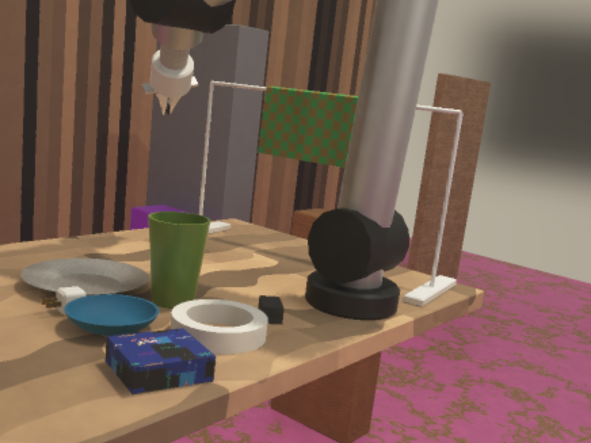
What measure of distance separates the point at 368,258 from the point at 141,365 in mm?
347

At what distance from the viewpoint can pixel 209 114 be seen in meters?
1.198

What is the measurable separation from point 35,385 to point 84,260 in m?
0.361

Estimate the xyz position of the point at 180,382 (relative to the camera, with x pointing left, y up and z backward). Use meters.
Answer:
(0.107, -0.151, -0.620)

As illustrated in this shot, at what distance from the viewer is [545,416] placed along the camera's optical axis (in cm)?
265.2

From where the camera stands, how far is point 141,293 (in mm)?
872

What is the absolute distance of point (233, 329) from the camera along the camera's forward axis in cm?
71.6

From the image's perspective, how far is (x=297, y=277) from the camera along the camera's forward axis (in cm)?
103.4

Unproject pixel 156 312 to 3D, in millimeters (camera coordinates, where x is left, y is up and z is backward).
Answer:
(156, -102, -745)

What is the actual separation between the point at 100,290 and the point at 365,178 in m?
0.367

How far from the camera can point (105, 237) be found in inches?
44.63

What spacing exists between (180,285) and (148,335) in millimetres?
159

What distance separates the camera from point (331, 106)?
3.516ft

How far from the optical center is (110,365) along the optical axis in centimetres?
64.2

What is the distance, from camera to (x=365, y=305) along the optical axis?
0.862 m

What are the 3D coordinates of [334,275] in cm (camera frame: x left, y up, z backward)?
(-5.1, -7.1, -87.6)
